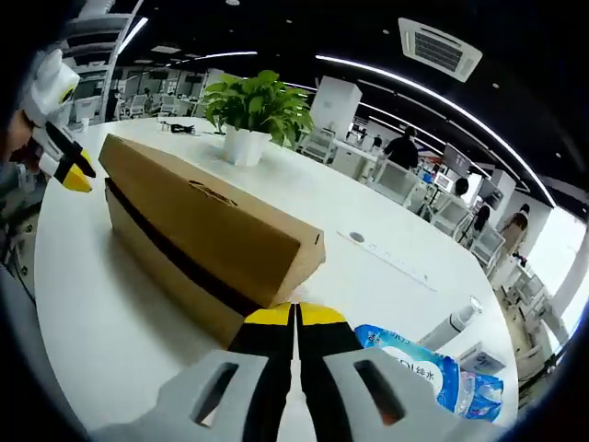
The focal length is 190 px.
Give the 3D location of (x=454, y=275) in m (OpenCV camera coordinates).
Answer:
(0.504, 0.187, 0.442)

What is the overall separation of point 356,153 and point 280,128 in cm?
270.5

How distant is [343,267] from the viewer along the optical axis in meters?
0.340

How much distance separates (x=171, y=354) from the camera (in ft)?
0.412

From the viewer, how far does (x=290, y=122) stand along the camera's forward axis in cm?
59.6

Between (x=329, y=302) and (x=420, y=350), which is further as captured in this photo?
(x=329, y=302)

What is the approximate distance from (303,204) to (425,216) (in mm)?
2427

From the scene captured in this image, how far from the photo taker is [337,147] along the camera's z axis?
311.6 cm

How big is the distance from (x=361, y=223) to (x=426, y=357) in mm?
413

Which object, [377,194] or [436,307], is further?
[377,194]

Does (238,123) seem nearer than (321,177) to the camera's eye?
Yes

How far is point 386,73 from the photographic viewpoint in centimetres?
269.1

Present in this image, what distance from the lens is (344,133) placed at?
203.47 inches

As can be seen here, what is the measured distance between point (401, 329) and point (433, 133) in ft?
21.451

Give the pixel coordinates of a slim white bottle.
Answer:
(450,324)

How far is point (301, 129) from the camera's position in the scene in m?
0.654

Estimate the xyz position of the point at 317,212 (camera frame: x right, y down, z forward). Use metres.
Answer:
(0.058, -0.013, 0.504)

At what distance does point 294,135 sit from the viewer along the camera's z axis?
2.122 feet

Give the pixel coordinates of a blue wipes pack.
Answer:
(423, 367)
